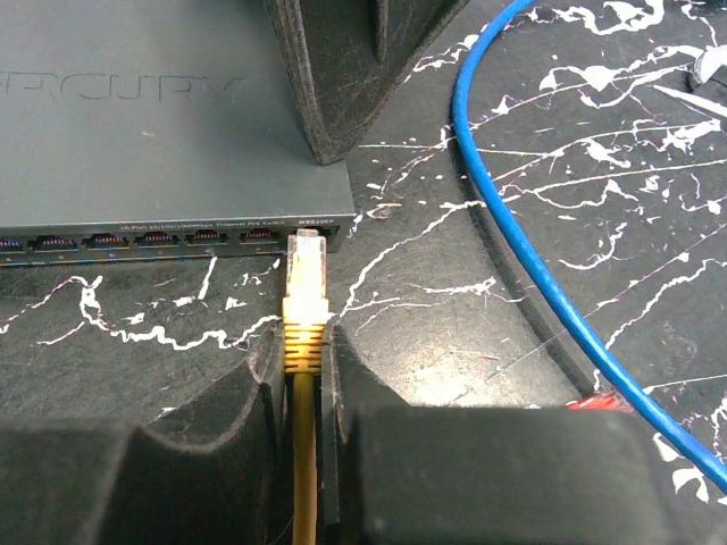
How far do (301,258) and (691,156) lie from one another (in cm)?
19.7

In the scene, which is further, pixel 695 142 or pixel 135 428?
pixel 695 142

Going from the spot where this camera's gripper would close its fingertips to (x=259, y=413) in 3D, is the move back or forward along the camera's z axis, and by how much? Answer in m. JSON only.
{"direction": "back", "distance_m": 0.064}

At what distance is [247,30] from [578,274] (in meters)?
0.151

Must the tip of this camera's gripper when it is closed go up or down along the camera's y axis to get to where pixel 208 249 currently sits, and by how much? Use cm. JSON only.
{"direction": "up", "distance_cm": 2.7}

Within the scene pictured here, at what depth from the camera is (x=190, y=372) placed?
0.142 metres

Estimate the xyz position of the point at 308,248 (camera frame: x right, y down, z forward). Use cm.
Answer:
(-1.7, -0.7, 14.9)

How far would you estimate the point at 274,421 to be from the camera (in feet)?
0.339

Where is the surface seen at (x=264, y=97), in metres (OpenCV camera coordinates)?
(-0.033, -0.058, 0.160)

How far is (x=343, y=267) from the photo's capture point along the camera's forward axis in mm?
169

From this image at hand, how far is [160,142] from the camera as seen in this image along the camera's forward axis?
0.144 m

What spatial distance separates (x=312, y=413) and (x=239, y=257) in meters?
0.057

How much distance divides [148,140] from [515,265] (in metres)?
0.133

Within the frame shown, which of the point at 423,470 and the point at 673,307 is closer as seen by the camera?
the point at 423,470

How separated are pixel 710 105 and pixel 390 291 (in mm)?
174

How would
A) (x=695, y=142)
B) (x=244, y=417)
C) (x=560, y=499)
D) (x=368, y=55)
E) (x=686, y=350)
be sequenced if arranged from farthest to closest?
(x=695, y=142)
(x=686, y=350)
(x=368, y=55)
(x=244, y=417)
(x=560, y=499)

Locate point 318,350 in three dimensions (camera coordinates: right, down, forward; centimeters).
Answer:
(-1.3, 2.2, 14.0)

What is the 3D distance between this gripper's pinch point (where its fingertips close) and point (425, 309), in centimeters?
4.5

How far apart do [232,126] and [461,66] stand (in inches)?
4.83

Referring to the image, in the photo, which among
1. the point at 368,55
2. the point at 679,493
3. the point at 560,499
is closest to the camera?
the point at 560,499

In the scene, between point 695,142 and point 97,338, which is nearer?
point 97,338

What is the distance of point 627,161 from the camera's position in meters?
0.225

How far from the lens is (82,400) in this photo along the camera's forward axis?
13.2 cm

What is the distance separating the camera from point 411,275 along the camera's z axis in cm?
17.4

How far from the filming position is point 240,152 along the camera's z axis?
0.149m

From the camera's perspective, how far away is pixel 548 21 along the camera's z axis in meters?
0.256

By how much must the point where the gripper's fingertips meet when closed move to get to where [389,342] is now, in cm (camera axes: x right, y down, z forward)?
(2.6, 0.4, 1.3)
